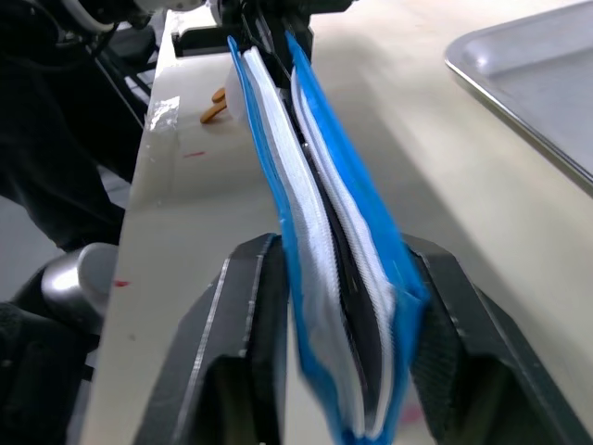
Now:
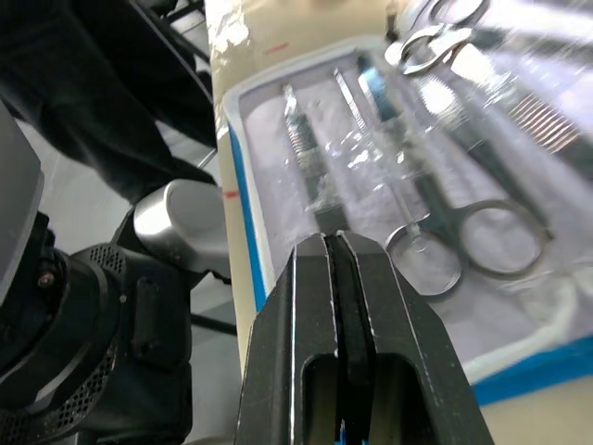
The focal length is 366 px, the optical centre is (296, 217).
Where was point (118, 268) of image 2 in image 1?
[10, 330]
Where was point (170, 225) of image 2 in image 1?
[78, 289]
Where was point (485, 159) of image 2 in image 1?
hidden
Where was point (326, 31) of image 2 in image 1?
[234, 151]
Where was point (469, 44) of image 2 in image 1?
hidden
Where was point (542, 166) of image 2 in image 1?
hidden
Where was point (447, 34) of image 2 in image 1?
hidden
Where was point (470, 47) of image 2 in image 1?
hidden
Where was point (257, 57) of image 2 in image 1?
[175, 160]
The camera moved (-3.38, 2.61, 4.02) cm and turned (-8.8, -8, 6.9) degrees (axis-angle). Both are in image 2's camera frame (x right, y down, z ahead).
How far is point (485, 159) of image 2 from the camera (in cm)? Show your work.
Match in image 1: hidden, so can't triangulate
Depth ≈ 12.7 cm
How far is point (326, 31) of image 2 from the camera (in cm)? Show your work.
Match in image 1: (234, 151)
Lens distortion: small
With the camera's turn undone = (234, 151) rotated by (8.8, 8, -6.9) degrees = (273, 98)
Shift in y = 98 − 31 = 67 px
Pixels from centre = 98 − 217 = -119 px
Depth = (focal length × move down − pixels from centre × move ahead) ÷ shift = (366 × 2.61 − (-119) × 4.02) ÷ 67 = (955.26 − (-478.38)) ÷ 67 = 1433.64 ÷ 67 = 21.4 cm
